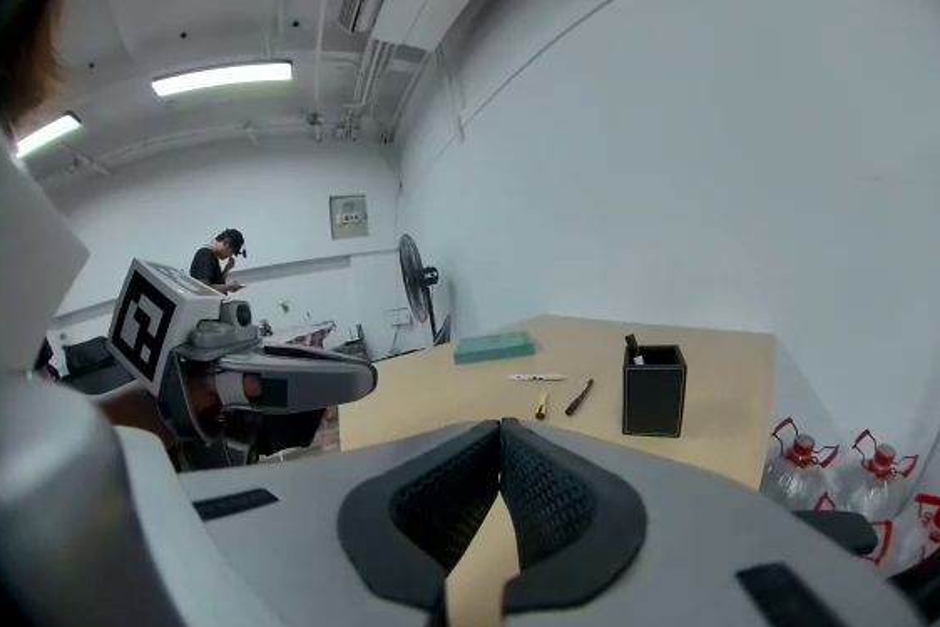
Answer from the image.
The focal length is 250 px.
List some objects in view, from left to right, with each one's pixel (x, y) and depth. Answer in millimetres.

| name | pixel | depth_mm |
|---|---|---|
| black electric fan | [418, 278] | 1929 |
| teal box | [472, 350] | 767 |
| black pen holder | [654, 388] | 307 |

